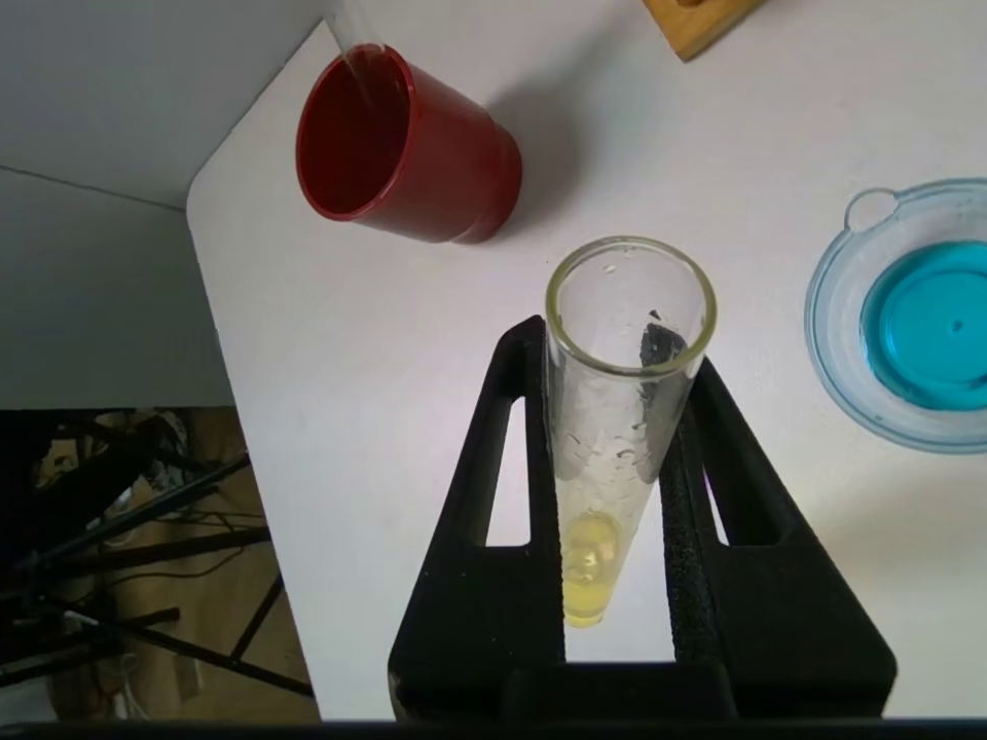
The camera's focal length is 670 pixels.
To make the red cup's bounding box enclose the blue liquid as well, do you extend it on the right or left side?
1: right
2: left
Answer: 1
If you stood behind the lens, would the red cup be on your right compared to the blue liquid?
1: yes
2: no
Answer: 2
